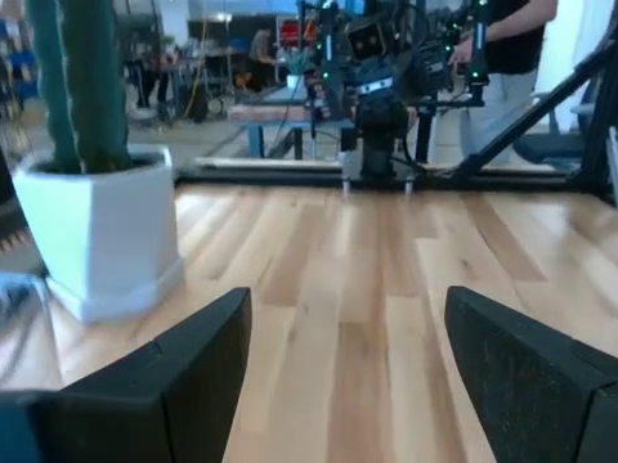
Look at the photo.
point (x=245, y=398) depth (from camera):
31 cm
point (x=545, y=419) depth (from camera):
7 cm
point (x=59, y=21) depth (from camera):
31 cm
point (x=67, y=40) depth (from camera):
32 cm
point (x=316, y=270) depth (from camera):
48 cm
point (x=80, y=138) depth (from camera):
36 cm
